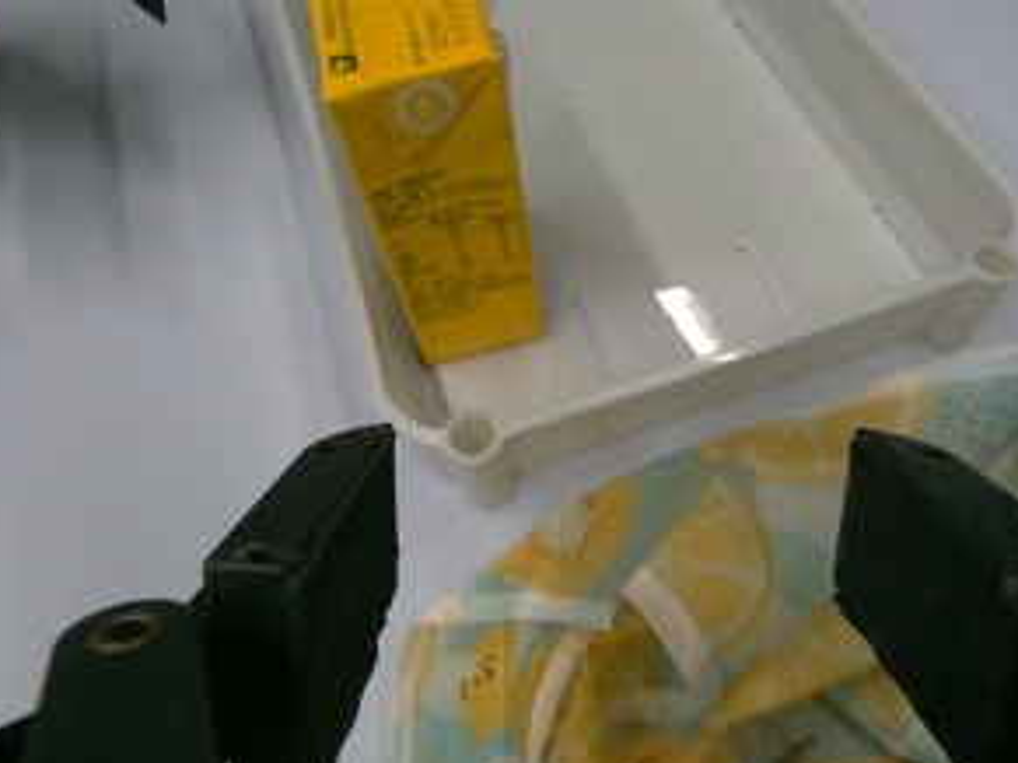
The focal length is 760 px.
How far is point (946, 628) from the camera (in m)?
0.08
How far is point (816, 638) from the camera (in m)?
0.17
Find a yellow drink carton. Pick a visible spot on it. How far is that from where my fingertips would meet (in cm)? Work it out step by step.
Where the fingertips would meet: pixel (604, 464), depth ≈ 11.2 cm
Yellow drink carton: pixel (414, 96), depth ≈ 17.2 cm
Forward = object depth - fingertip depth = 17.2 - 11.2 = 6.0 cm
Right of the fingertips ≈ -3.8 cm
Down from the fingertips ≈ -8.0 cm
Straight-line distance = √(forward² + right² + down²) = √(6.0² + (-3.8)² + (-8.0)²) = 10.7 cm
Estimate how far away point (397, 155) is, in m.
0.18
